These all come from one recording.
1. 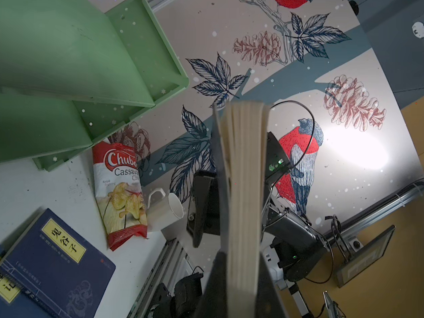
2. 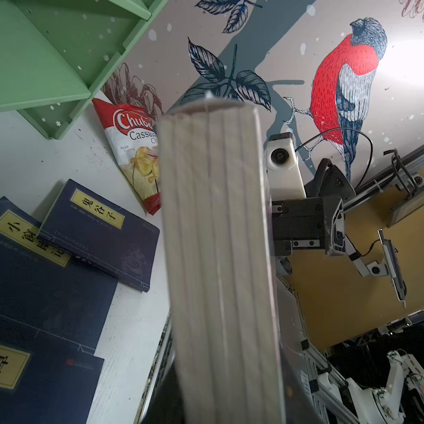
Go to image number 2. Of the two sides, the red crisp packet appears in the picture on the left.
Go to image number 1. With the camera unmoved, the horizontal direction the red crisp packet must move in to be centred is right.
